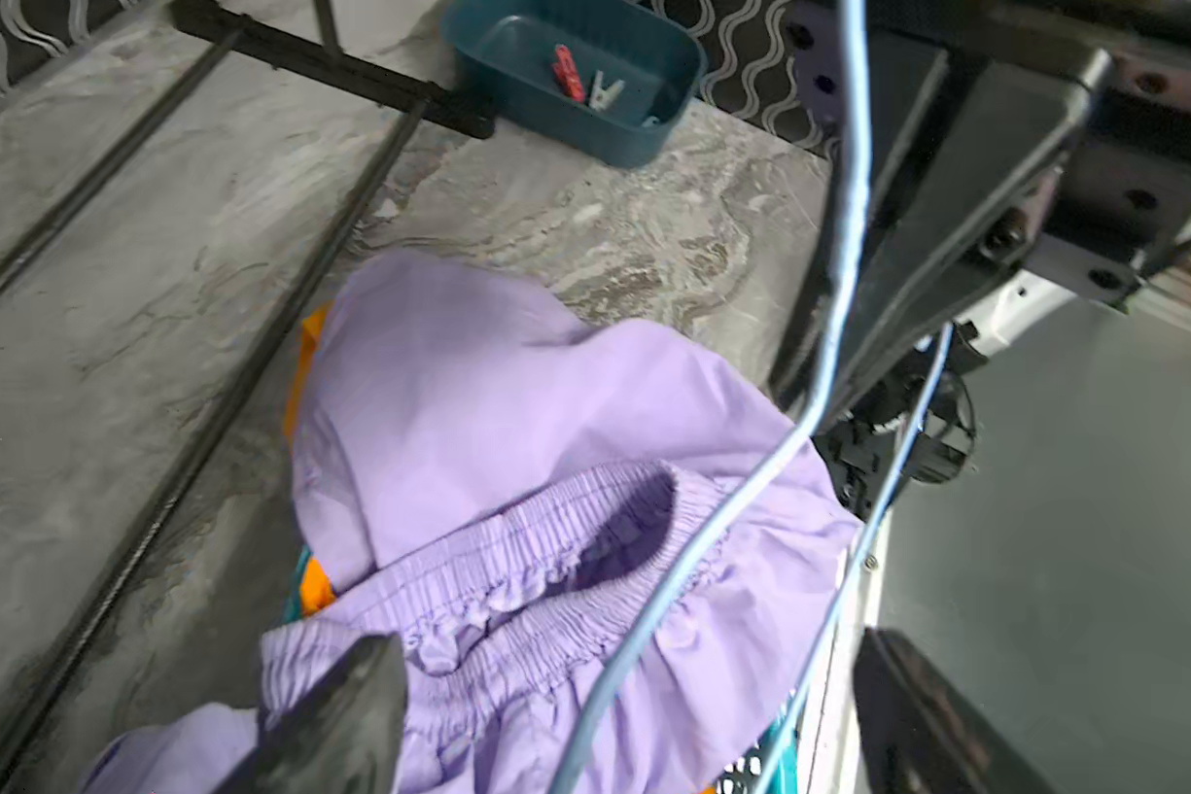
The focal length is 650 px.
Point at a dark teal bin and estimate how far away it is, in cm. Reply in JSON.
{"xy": [527, 8], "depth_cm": 71.0}
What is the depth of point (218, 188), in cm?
54.3
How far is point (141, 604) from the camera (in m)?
0.394
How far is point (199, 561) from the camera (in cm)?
41.2
